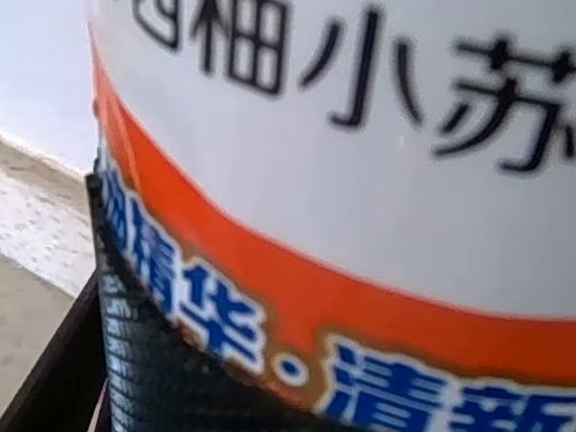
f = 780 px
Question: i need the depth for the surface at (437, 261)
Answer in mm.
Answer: 47mm

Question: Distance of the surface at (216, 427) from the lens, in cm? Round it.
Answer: 6cm

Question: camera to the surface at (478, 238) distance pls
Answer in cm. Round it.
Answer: 5cm

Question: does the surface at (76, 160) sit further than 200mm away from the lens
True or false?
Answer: True

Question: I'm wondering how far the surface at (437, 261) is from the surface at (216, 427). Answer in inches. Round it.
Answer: 1in

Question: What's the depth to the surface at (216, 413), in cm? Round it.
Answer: 6cm

